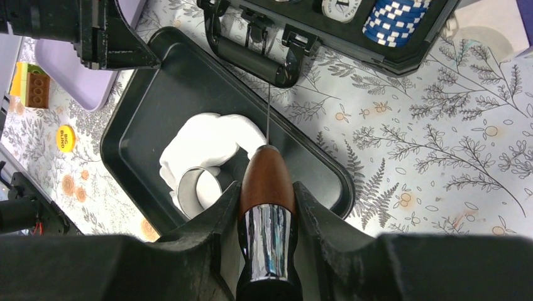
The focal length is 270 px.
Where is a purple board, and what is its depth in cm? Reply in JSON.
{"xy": [85, 83], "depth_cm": 46.5}
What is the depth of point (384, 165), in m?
0.28
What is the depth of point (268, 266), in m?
0.09
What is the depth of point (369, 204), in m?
0.28
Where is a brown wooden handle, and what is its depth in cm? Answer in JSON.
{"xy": [267, 183], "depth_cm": 12.2}
